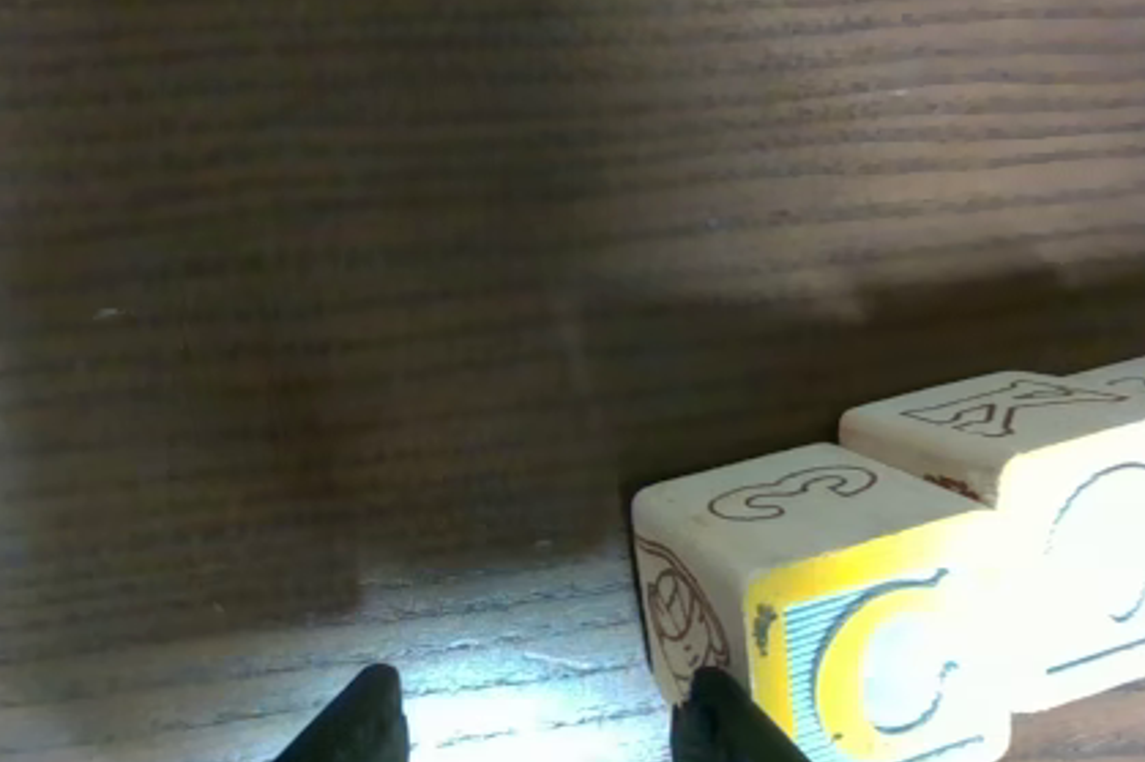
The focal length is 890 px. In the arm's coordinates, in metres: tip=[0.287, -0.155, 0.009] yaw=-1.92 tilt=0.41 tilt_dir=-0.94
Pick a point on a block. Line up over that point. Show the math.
Block: at (812, 558)
Going straight down, the gripper lands at: (492, 647)
Offset right in the picture: about 0.027 m
Offset up in the picture: about 0.019 m
Picture right, in the arm's axes = (cos(yaw), sin(yaw)) = (cos(-1.92), sin(-1.92)) = (-0.342, -0.940)
Picture up, in the arm's axes = (-sin(yaw), cos(yaw)) = (0.940, -0.342)
Move = offset right * picture right + offset up * picture up = 0.027 * (-0.342, -0.940) + 0.019 * (0.940, -0.342) = (0.009, -0.032) m
Target = tip + move = (0.287, -0.155) + (0.009, -0.032) = (0.296, -0.187) m
Distance to move = sqrt(0.009^2 + (-0.032)^2) = 0.033 m
Lined up already (within 0.02 m)? 0.033 >= 0.02, so no
